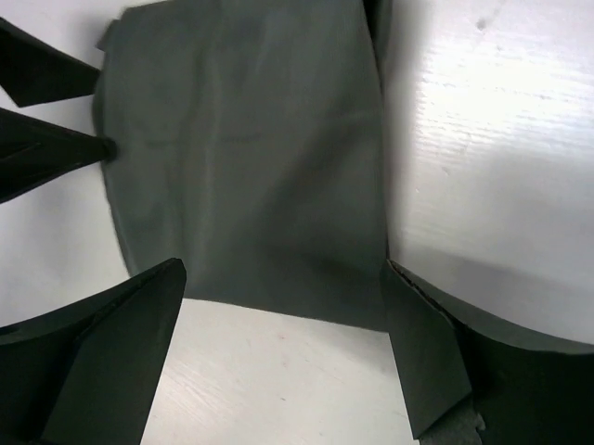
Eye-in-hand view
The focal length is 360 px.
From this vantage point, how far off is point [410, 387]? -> 113 mm
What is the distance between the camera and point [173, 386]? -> 351 mm
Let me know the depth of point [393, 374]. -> 233 mm
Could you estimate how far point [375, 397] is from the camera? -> 242 mm
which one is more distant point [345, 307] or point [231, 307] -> point [231, 307]
